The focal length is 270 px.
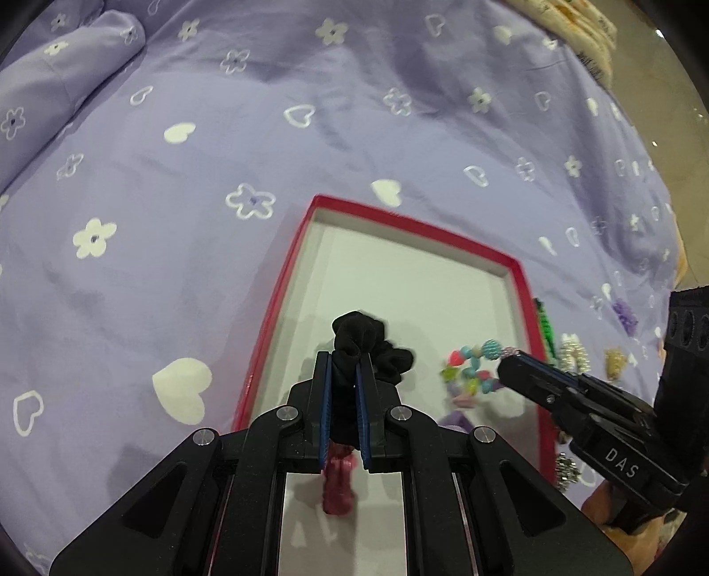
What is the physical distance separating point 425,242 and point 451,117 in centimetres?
24.5

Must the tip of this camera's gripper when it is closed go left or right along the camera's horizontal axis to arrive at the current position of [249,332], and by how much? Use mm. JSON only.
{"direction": "left", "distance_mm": 56}

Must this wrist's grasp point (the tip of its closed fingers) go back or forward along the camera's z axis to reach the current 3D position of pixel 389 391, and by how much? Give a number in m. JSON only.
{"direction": "back", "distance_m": 0.037}

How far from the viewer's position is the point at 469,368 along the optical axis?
0.180 metres

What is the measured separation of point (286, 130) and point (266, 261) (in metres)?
0.177

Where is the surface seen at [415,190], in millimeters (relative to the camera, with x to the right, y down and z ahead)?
(83, -114, 286)

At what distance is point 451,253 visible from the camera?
0.795ft

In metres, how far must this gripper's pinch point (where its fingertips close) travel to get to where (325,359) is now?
0.022

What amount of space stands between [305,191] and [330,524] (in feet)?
0.843

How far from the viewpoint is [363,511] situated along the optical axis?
0.390 ft

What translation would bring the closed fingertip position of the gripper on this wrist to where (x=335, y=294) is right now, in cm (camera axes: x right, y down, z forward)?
(-0.5, -3.3, 6.6)

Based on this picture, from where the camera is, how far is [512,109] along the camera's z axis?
0.313 m

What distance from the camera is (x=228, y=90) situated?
10.26 inches

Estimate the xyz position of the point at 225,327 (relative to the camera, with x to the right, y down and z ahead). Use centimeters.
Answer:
(-7.2, 2.2, 15.6)

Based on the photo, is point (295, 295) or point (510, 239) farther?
point (510, 239)

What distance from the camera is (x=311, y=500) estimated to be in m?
0.117

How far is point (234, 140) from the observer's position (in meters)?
0.240

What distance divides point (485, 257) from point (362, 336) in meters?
0.186

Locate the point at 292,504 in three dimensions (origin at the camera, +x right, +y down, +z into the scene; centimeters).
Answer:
(-2.7, 11.5, 11.3)

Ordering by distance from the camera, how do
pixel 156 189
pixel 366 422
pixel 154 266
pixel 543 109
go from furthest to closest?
pixel 543 109, pixel 156 189, pixel 154 266, pixel 366 422

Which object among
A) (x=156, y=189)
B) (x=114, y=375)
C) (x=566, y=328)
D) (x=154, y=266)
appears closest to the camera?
(x=114, y=375)

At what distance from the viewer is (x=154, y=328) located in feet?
0.459

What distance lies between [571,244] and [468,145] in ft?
0.812

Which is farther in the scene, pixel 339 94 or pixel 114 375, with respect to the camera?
pixel 339 94

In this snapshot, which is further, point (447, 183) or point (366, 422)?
point (447, 183)

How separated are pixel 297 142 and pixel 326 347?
0.724ft

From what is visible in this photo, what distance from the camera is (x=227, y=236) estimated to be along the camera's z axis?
0.189 metres
